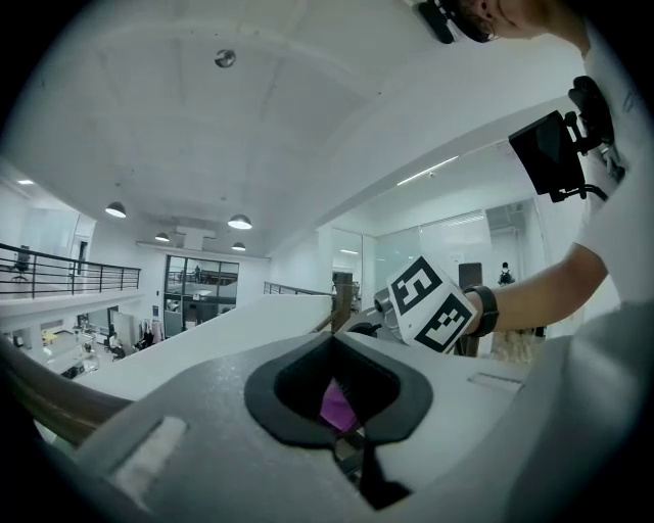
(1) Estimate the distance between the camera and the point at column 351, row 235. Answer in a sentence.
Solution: The point at column 351, row 235 sits 3.63 metres from the camera.
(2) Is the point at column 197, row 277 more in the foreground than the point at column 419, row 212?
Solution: No.
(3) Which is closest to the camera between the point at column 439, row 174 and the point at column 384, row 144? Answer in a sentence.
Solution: The nearer to the camera, of the point at column 439, row 174 and the point at column 384, row 144, is the point at column 384, row 144.
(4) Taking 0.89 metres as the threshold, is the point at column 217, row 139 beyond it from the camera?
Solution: Yes.
